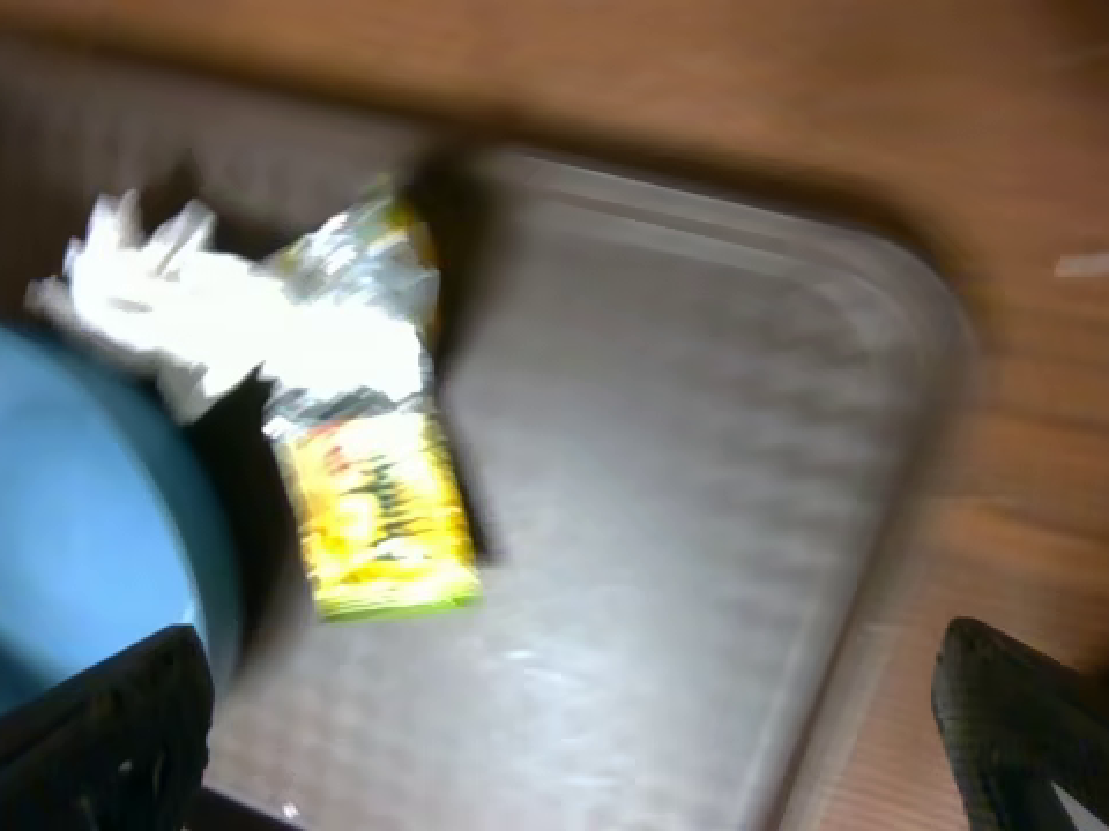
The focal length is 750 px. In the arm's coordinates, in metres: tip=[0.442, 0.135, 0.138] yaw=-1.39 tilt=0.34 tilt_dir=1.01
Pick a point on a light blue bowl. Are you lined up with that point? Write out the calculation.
Light blue bowl: at (31, 543)
Going straight down, the gripper lands at: (678, 432)
Gap right in the image: about -0.277 m
Gap up in the image: about -0.067 m
Image right, in the arm's axes = (cos(yaw), sin(yaw)) = (cos(-1.39), sin(-1.39)) = (0.180, -0.984)
Image up, in the arm's axes = (-sin(yaw), cos(yaw)) = (0.984, 0.180)
Move = gap right * image right + gap up * image up = -0.277 * (0.180, -0.984) + (-0.067) * (0.984, 0.180) = (-0.116, 0.261) m
Goal = tip + move = (0.442, 0.135) + (-0.116, 0.261) = (0.326, 0.396) m
Distance to move = sqrt((-0.116)^2 + 0.261^2) = 0.286 m
Lined up (within 0.02 m)? 0.286 >= 0.02, so no
